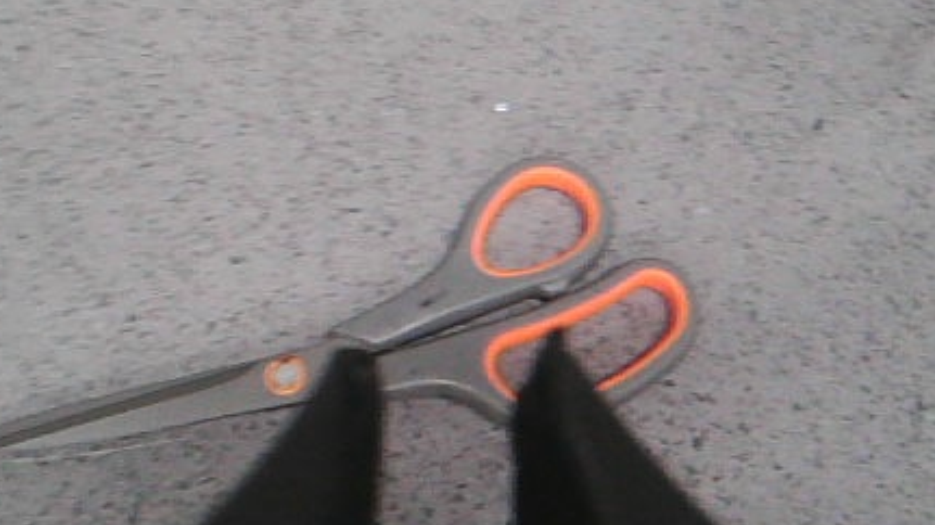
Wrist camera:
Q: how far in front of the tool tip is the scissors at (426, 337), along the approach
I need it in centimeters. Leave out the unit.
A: 17
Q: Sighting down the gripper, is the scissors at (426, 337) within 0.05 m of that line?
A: No
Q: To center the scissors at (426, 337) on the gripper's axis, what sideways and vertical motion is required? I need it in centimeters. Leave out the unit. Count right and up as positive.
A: [-1, -9]
